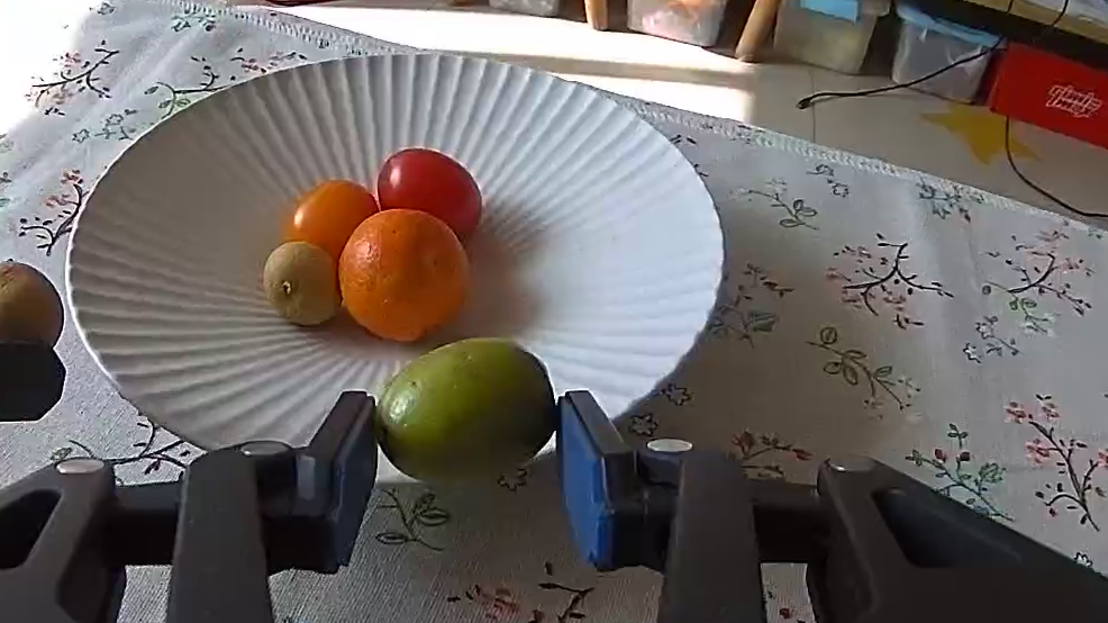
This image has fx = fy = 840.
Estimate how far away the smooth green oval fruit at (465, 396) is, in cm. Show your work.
Physical span ≈ 2.3 cm
Opposite edges: (459, 341), (474, 478)
Span in pixels = √((474 − 459)² + (478 − 341)²) = 138 px
Distance from the camera = focal length × physical span ÷ span in pixels = 840 × 2.3 ÷ 138 = 14.0 cm
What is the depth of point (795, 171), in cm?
35.9
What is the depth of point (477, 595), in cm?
19.8
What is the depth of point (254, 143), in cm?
31.2
